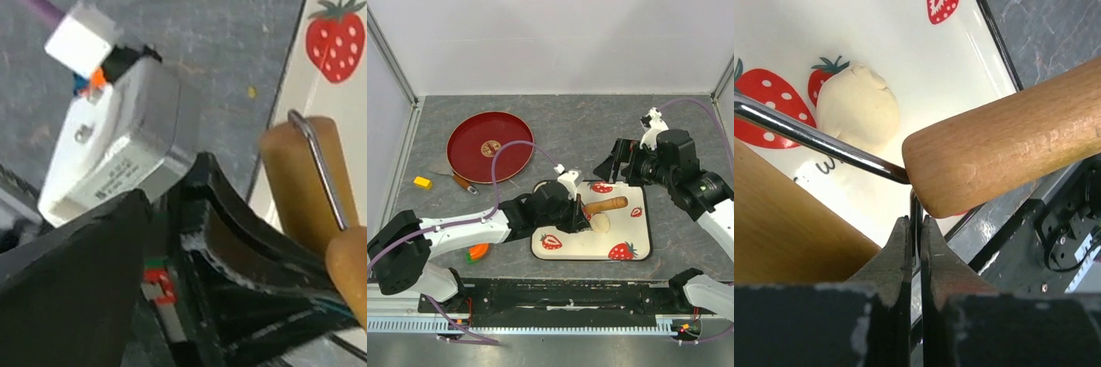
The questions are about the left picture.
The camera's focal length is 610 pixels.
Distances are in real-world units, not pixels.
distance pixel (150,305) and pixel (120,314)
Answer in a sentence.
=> As the crow flies, pixel (150,305) to pixel (120,314) is 0.099 m.
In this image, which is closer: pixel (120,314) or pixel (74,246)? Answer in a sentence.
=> The nearer to the camera, of pixel (120,314) and pixel (74,246), is pixel (74,246).
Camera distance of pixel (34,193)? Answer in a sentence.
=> The depth of pixel (34,193) is 0.712 m.
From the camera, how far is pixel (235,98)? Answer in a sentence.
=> From the viewpoint of this photo, pixel (235,98) is 0.497 m away.
